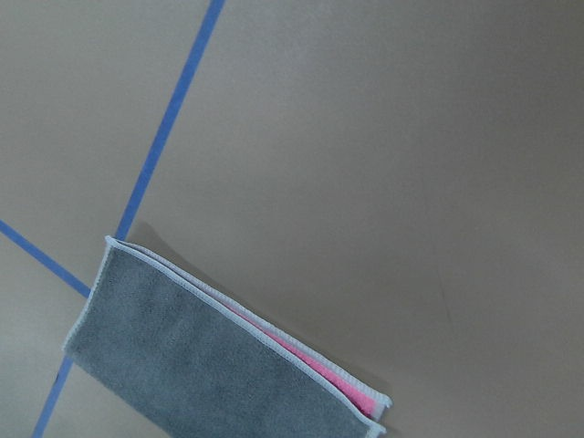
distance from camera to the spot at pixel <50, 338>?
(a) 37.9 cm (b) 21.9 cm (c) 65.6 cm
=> a
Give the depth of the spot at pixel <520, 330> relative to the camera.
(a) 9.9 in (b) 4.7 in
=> a
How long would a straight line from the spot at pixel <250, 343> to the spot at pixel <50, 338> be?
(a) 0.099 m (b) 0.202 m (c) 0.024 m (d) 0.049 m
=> b
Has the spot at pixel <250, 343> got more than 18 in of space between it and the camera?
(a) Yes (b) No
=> b
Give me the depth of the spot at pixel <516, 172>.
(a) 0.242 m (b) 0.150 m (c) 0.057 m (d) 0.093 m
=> a
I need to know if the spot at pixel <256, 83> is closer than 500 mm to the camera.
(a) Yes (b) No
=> a
